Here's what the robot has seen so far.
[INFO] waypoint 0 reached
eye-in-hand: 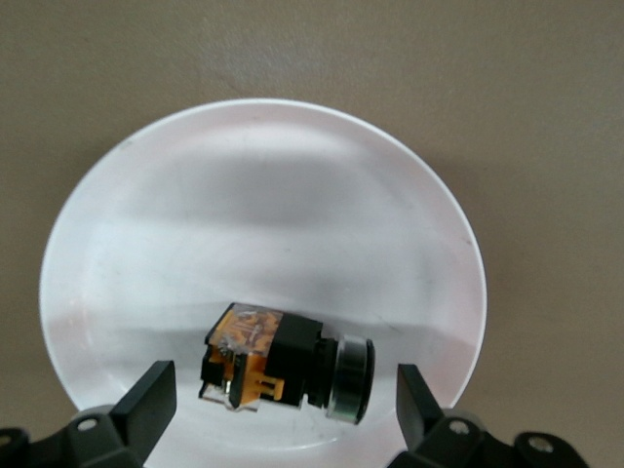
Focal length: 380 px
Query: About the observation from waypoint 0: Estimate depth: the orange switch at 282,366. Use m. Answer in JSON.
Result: {"estimate_m": 0.143}
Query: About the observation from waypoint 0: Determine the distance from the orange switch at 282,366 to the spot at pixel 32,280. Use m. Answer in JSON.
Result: {"estimate_m": 0.120}
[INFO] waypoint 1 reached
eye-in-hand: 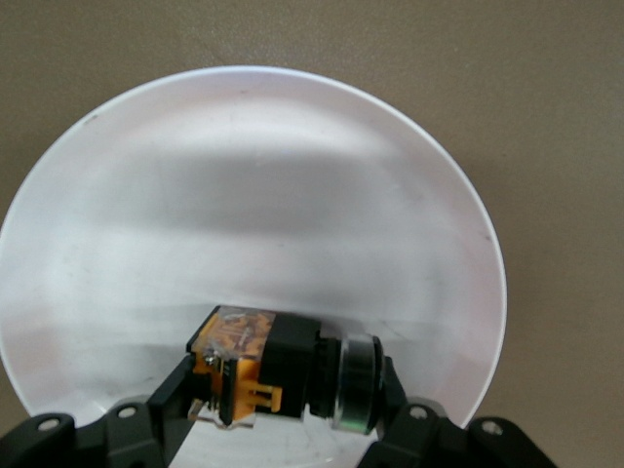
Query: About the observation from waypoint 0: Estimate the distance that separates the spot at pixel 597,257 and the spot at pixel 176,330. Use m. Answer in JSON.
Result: {"estimate_m": 0.198}
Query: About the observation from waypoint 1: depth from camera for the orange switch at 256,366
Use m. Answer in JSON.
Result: {"estimate_m": 0.121}
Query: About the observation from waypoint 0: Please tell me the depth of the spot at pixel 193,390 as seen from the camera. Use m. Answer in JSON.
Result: {"estimate_m": 0.181}
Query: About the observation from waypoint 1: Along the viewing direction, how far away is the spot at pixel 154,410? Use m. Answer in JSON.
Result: {"estimate_m": 0.115}
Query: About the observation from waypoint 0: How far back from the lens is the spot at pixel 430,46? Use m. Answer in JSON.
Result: {"estimate_m": 0.147}
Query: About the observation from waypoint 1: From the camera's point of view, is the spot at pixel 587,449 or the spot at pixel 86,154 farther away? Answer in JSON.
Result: {"estimate": "spot at pixel 587,449"}
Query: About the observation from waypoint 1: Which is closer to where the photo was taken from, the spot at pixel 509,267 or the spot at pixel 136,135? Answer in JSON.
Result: {"estimate": "spot at pixel 136,135"}
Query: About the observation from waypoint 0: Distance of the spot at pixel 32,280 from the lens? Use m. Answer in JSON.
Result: {"estimate_m": 0.167}
